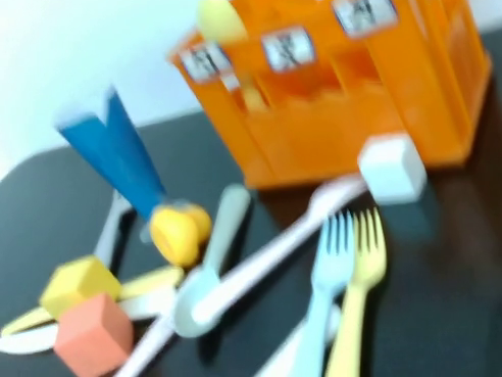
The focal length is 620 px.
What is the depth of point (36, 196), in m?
0.715
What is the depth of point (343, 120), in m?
0.456
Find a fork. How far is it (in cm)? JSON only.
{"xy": [343, 357], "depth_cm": 33.3}
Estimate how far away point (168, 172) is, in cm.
62.5
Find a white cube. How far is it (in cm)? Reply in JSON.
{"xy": [391, 167], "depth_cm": 42.9}
